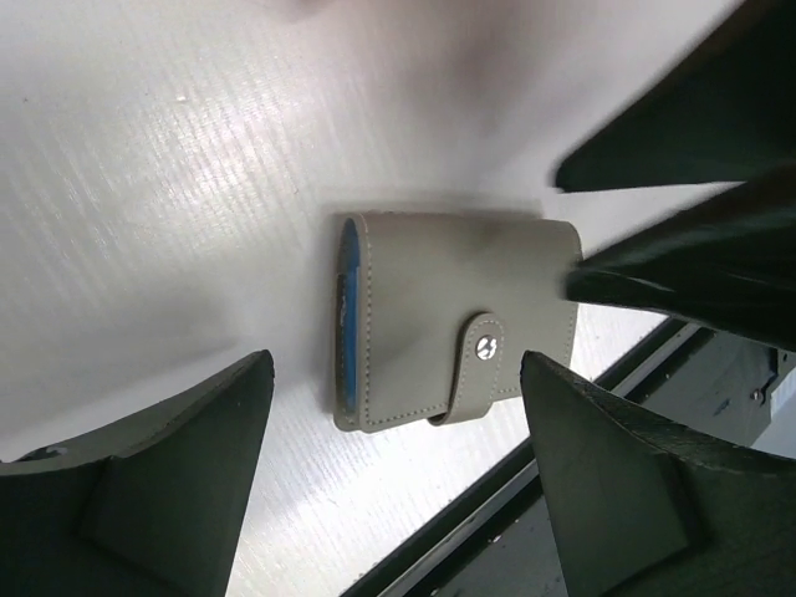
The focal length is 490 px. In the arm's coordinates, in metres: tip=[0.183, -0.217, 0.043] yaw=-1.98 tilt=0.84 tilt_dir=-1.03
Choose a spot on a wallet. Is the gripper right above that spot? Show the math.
Wallet: pixel (454, 300)
Going straight down, the gripper lands at: (364, 352)
Error right in the picture ≈ 0.035 m
Error up in the picture ≈ 0.014 m
Picture right, in the arm's axes = (cos(yaw), sin(yaw)) = (cos(-1.98), sin(-1.98)) = (-0.398, -0.917)
Picture up, in the arm's axes = (-sin(yaw), cos(yaw)) = (0.917, -0.398)
Move = error right · picture right + error up · picture up = 0.035 · (-0.398, -0.917) + 0.014 · (0.917, -0.398) = (-0.001, -0.038) m
New position = tip + move = (0.183, -0.217) + (-0.001, -0.038) = (0.182, -0.255) m
Distance to move = √((-0.001)² + (-0.038)²) = 0.038 m
Lined up (within 0.02 m)? 0.038 ≥ 0.02, so no
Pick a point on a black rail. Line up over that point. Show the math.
Black rail: pixel (498, 524)
Going straight down, the gripper lands at: (364, 352)
Error right in the picture ≈ 0.087 m
Error up in the picture ≈ -0.114 m
Picture right, in the arm's axes = (cos(yaw), sin(yaw)) = (cos(-1.98), sin(-1.98)) = (-0.398, -0.917)
Picture up, in the arm's axes = (-sin(yaw), cos(yaw)) = (0.917, -0.398)
Move = error right · picture right + error up · picture up = 0.087 · (-0.398, -0.917) + (-0.114) · (0.917, -0.398) = (-0.139, -0.034) m
New position = tip + move = (0.183, -0.217) + (-0.139, -0.034) = (0.044, -0.251) m
Distance to move = √((-0.139)² + (-0.034)²) = 0.143 m
Lined up already (within 0.02 m)? 0.143 ≥ 0.02, so no
